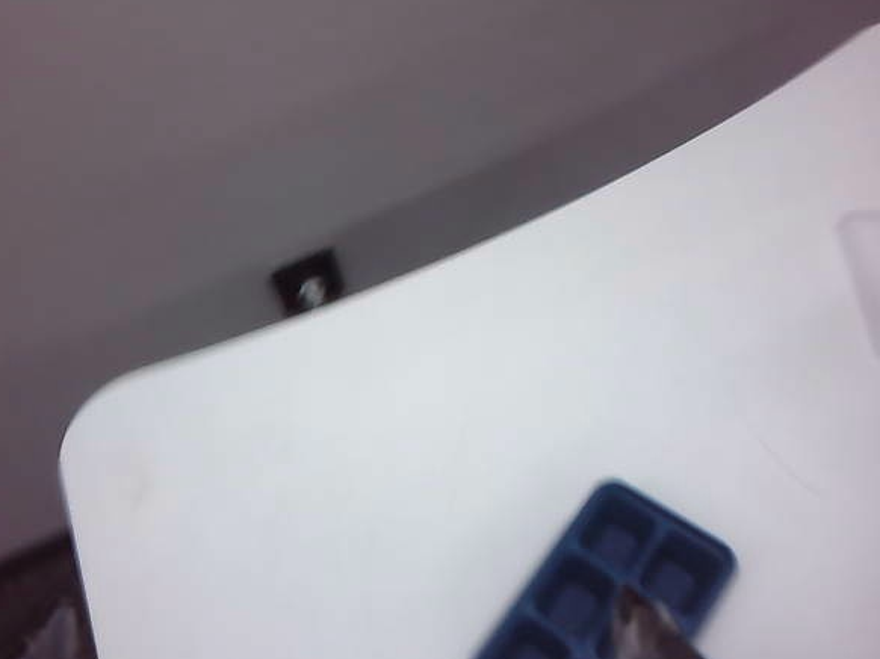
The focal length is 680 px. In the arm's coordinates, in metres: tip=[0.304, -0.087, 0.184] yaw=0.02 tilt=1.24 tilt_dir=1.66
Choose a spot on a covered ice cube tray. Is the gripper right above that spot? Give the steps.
Covered ice cube tray: at (549, 647)
Where the gripper would land: below the picture
Gap right in the picture: about 0.025 m
Gap up in the picture: about 0.064 m
Picture right, in the arm's axes = (cos(yaw), sin(yaw)) = (cos(0.02), sin(0.02)) = (1.000, 0.020)
Picture up, in the arm's axes = (-sin(yaw), cos(yaw)) = (-0.020, 1.000)
Move = gap right * picture right + gap up * picture up = 0.025 * (1.000, 0.020) + 0.064 * (-0.020, 1.000) = (0.024, 0.065) m
Target = tip + move = (0.304, -0.087) + (0.024, 0.065) = (0.328, -0.022) m
Distance to move = sqrt(0.024^2 + 0.065^2) = 0.069 m
Lined up (within 0.02 m)? 0.069 >= 0.02, so no
